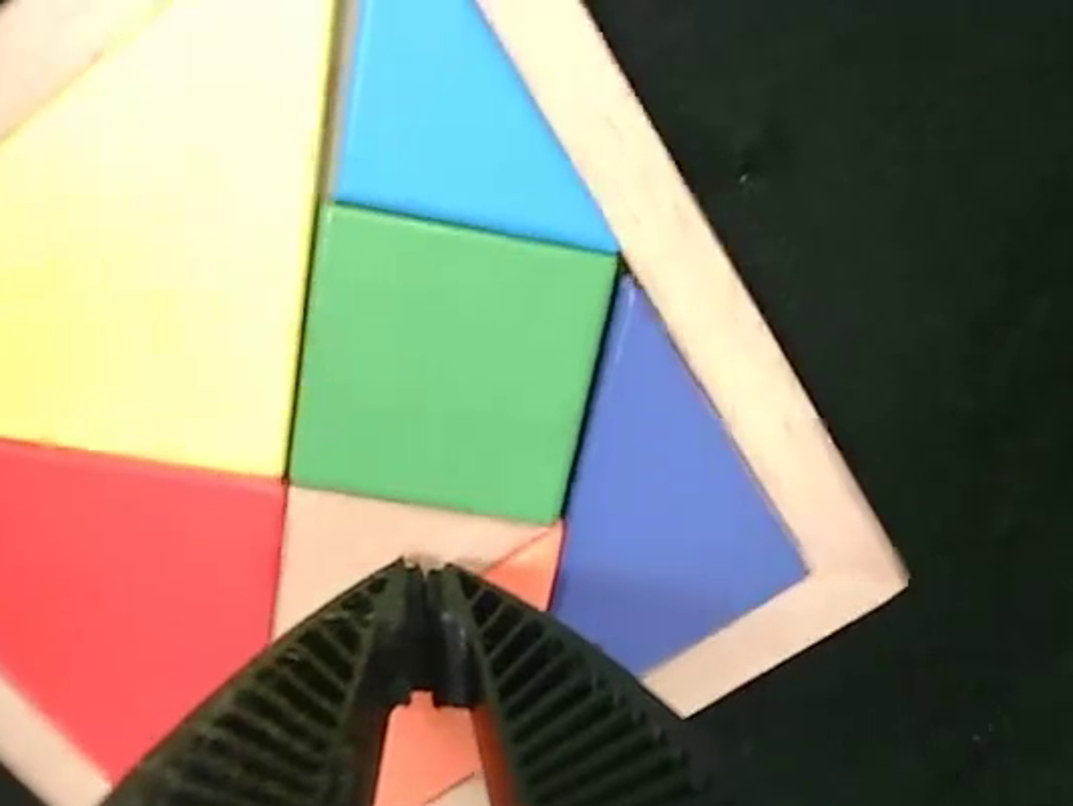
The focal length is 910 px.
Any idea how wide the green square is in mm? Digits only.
37
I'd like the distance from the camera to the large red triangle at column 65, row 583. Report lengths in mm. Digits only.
126
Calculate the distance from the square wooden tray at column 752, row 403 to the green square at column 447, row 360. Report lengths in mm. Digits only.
40
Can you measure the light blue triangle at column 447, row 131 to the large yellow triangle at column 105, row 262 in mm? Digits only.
45
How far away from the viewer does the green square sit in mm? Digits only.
115
